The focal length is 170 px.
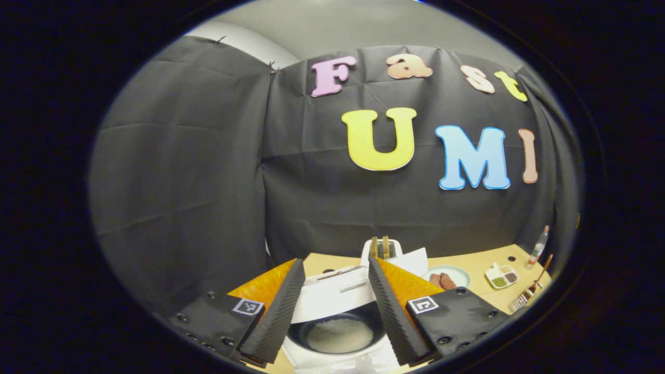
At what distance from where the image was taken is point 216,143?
63.7 centimetres

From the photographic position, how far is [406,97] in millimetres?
631

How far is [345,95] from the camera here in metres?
0.739

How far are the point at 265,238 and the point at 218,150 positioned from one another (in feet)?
2.071

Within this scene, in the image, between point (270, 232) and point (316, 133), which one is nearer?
point (316, 133)

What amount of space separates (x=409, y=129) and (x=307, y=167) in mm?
540

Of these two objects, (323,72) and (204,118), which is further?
(323,72)

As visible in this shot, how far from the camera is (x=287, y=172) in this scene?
873 millimetres

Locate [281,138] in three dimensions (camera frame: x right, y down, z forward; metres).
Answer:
(-0.297, -0.336, 0.866)

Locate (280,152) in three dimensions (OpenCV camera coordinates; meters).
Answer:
(-0.300, -0.244, 0.876)

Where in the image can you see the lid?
(337, 293)

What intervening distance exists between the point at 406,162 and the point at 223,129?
90.9 centimetres

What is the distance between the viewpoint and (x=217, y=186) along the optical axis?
25.98 inches

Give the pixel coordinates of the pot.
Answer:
(337, 335)

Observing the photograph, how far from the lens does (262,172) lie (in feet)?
3.058

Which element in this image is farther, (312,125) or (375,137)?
(312,125)

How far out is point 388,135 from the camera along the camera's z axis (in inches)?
27.39

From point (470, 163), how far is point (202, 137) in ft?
4.082

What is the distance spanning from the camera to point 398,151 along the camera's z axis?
68.1 cm
